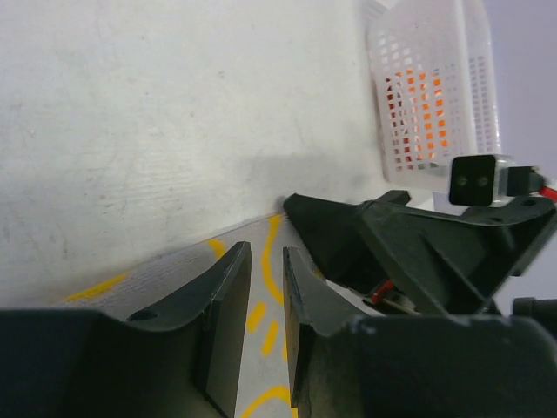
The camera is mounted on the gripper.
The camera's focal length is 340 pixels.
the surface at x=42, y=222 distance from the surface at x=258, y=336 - 14.5cm
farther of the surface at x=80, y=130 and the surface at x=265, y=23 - The surface at x=265, y=23
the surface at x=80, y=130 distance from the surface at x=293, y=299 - 12.2cm
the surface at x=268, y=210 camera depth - 24.3cm
